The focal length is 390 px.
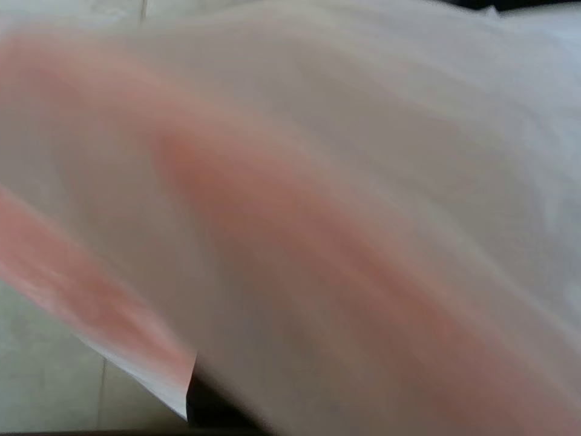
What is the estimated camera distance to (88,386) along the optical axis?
0.45m

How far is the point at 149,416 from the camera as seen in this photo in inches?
19.83

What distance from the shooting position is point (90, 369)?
44.4 centimetres

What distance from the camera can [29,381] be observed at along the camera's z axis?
0.43m

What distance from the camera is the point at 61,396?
448mm

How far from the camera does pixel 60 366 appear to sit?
43.0cm

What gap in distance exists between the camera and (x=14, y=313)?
387 millimetres

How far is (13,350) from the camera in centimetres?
40.4

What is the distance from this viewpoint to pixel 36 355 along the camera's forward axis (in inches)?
16.33

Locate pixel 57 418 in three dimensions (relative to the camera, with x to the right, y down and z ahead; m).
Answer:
(-0.290, 0.249, 0.460)
